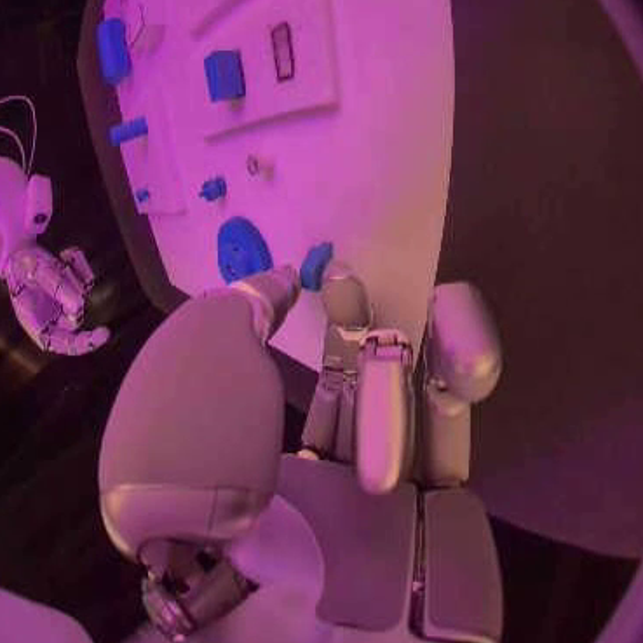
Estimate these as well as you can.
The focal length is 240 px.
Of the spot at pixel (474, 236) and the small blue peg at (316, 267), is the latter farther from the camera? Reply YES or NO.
YES
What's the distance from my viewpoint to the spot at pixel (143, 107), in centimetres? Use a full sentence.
The camera is separated from the spot at pixel (143, 107) by 17.1 cm.
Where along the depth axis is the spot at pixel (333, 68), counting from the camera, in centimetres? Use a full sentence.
The range from the camera to the spot at pixel (333, 68) is 8.7 cm.
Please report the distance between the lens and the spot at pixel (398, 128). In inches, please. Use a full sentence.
The spot at pixel (398, 128) lies at roughly 3.6 in from the camera.
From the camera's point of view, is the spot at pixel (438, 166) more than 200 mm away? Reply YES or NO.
NO
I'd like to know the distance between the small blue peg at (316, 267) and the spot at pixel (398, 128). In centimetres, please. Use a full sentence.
Going straight from the small blue peg at (316, 267) to the spot at pixel (398, 128) covers 7.4 cm.
